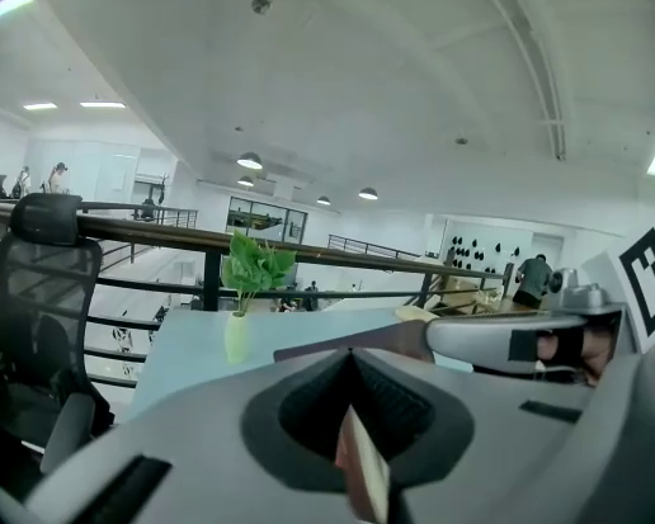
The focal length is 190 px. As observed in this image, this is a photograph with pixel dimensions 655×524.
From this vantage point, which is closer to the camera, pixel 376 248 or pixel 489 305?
pixel 489 305

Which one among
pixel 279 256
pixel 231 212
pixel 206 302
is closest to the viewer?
pixel 279 256

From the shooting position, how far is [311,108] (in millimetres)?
2929

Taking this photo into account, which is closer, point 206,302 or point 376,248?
point 206,302

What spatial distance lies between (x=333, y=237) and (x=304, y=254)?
22.779 feet

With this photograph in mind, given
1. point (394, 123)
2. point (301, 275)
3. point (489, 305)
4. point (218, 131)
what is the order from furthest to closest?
point (301, 275)
point (218, 131)
point (394, 123)
point (489, 305)

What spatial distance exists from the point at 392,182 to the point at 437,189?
1.42 metres

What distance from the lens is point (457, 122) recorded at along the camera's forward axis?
93.56 inches

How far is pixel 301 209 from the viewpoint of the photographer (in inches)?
288.42

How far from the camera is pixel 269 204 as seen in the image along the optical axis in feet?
22.05

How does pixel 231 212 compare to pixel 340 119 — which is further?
pixel 231 212

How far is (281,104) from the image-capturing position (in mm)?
2887

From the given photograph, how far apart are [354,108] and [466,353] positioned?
3.86m

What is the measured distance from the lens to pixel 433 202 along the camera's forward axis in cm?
401.2

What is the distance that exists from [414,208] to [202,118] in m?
5.44

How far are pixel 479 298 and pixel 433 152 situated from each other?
11.663 feet

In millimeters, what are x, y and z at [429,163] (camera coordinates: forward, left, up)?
(3901, -2450, 2411)

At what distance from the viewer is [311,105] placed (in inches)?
112.98

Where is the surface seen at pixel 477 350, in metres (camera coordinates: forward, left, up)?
(0.090, -0.090, -0.056)

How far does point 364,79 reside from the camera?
81.44 inches

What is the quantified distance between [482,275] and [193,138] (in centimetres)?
588.5

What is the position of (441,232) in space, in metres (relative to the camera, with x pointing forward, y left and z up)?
(5.305, -3.534, 0.898)

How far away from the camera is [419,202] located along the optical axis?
431.7cm
